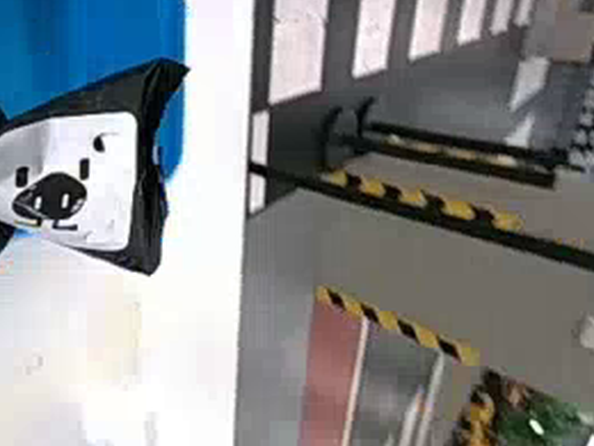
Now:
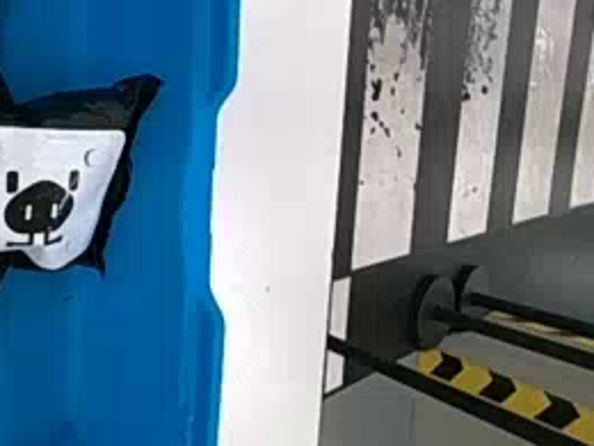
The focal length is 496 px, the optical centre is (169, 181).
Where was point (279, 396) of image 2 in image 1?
[218, 116]
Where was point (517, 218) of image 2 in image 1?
[413, 54]
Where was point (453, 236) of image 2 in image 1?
[357, 71]
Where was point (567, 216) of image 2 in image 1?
[455, 51]
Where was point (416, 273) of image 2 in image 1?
[326, 105]
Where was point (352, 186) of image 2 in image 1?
[268, 24]
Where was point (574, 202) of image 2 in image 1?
[461, 40]
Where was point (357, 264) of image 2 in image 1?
[274, 98]
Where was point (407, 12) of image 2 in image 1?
out of view
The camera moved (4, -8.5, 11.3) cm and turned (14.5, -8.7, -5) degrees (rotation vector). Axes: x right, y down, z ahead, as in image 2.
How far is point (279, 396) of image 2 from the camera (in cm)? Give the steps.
Same point in image 1: (218, 116)
Lens distortion: small
With the camera's turn undone = (218, 116) rotated by (-14.5, 8.7, 5) degrees = (296, 250)
Parallax in y = 250 - 396 = -146 px
Pixels from centre = 250 - 181 = 69 px
Depth = (focal length * move down - pixels from centre * move ahead) / parallax = (496 * (-8.5) - 69 * 11.3) / (-146) = (-4216 - 779.7) / (-146) = -4995.7 / (-146) = 34.2 cm
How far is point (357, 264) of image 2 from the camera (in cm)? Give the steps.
Same point in image 1: (274, 98)
Lens distortion: small
With the camera's turn undone = (274, 98) rotated by (-14.5, 8.7, 5) degrees = (357, 237)
Parallax in y = 237 - 264 = -27 px
Pixels from centre = 237 - 181 = 56 px
Depth = (focal length * move down - pixels from centre * move ahead) / parallax = (496 * (-8.5) - 56 * 11.3) / (-27) = (-4216 - 632.8) / (-27) = -4848.8 / (-27) = 179.6 cm
